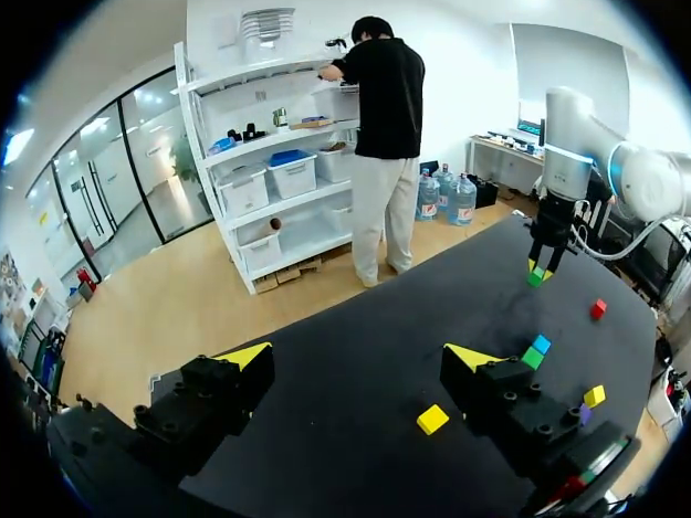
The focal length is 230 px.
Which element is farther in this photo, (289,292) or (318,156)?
(289,292)

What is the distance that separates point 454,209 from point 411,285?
1691 millimetres

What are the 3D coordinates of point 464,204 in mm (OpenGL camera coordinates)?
(1019, 470, -1775)

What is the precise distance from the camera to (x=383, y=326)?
0.394m

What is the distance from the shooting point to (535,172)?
2.041 m

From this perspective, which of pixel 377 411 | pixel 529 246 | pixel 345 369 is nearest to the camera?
pixel 377 411

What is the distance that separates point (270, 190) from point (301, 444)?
1385 millimetres

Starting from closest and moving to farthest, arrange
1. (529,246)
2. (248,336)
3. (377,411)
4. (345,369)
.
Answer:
(377,411) < (345,369) < (529,246) < (248,336)

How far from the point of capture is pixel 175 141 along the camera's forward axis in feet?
6.334

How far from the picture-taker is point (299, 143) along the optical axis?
1550 mm

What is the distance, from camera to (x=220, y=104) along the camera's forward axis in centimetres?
118.0

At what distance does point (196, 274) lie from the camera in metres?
1.805

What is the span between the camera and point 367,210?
3.608 ft

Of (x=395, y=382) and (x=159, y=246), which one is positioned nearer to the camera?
(x=395, y=382)

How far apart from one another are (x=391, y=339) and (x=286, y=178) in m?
1.166

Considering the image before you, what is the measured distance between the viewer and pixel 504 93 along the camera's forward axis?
6.150 ft

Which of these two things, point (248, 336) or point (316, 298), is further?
point (316, 298)

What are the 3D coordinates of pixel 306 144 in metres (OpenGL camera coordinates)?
(-0.296, 0.859, -1.577)

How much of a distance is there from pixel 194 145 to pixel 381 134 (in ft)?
3.121

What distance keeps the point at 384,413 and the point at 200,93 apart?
182.0cm

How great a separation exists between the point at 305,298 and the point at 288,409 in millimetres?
1188

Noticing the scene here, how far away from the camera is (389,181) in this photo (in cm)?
102.0

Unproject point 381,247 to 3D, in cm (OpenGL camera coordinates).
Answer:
(28.0, 8.5, -177.5)
